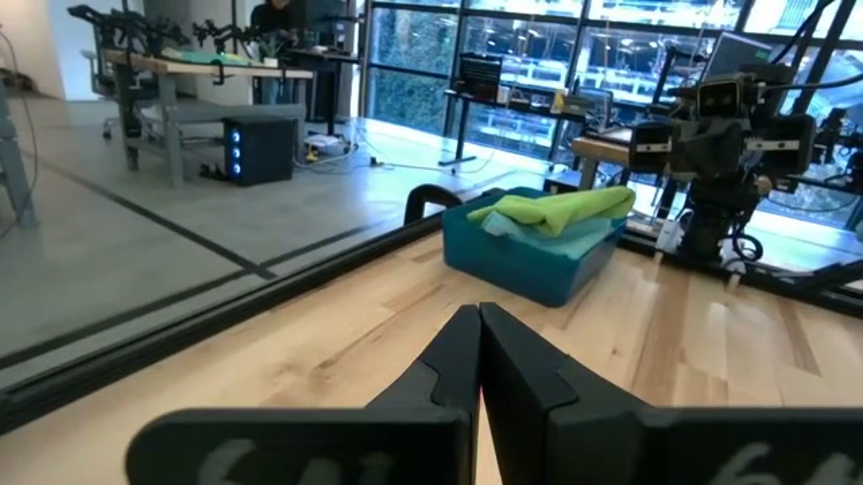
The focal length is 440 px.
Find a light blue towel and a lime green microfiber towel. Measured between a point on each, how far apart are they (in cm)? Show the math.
Light blue towel: at (583, 235), depth ≈ 54.9 cm
Lime green microfiber towel: at (549, 213), depth ≈ 51.7 cm
Offset in the image plane ≈ 5.7 cm
Depth offset = 54.9 - 51.7 = 3.2 cm
Total distance = √(offset in the image plane² + depth offset²) = √(5.7² + 3.2²) = 6.5 cm
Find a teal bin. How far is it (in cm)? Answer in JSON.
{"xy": [541, 275], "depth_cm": 50.2}
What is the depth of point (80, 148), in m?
3.58
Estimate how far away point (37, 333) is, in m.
1.60
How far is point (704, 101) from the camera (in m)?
0.52
